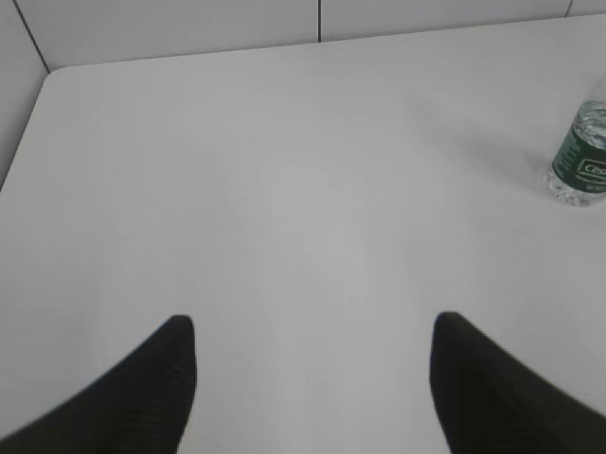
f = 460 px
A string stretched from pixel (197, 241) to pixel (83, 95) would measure thirty-two centimetres.
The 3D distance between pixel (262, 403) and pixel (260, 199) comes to twenty-one centimetres.
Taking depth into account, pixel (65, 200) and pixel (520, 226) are forty-six centimetres apart.
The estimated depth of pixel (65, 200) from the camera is forty-nine centimetres.
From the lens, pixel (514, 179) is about forty-nine centimetres away.
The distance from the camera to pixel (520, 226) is forty-five centimetres.
